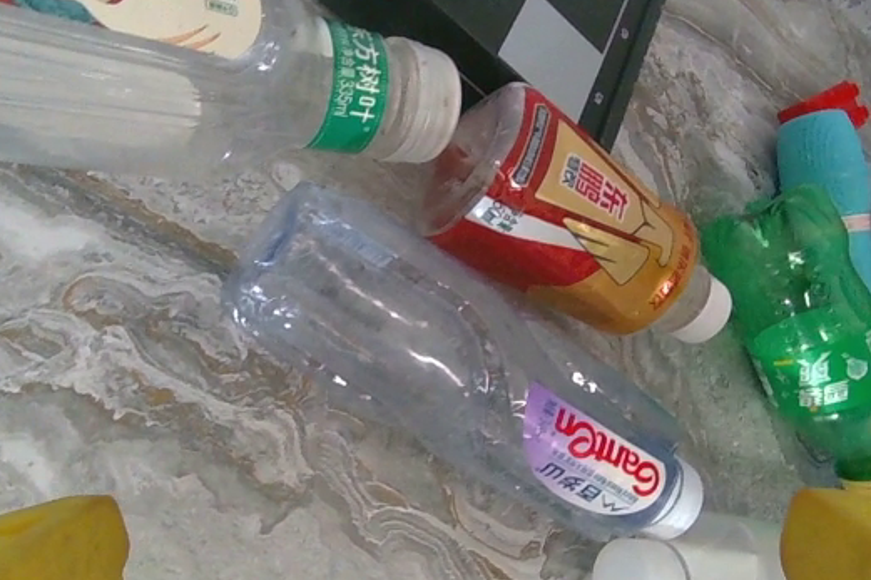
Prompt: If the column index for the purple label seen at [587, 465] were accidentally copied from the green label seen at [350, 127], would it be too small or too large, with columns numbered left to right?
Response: Too small

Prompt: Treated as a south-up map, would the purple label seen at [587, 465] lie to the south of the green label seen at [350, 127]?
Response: No

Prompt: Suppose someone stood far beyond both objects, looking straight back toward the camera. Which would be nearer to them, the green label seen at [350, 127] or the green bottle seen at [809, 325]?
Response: The green bottle

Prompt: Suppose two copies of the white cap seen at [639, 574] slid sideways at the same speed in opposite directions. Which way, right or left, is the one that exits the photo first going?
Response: Right

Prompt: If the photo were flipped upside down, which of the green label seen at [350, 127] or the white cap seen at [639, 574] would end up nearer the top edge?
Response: The white cap

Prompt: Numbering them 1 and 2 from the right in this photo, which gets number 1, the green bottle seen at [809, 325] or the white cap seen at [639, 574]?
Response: The green bottle

